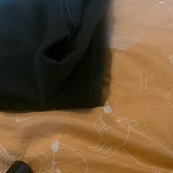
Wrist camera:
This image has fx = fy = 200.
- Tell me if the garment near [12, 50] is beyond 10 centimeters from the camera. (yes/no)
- yes
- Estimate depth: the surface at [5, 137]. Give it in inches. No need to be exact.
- Roughly 5 inches from the viewpoint.
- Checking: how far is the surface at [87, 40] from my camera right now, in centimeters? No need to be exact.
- 15 centimeters or so.
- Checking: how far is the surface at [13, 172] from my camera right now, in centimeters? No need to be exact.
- Approximately 9 centimeters.
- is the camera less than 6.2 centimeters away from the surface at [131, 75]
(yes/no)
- no
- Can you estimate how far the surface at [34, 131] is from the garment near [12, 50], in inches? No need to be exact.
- roughly 3 inches
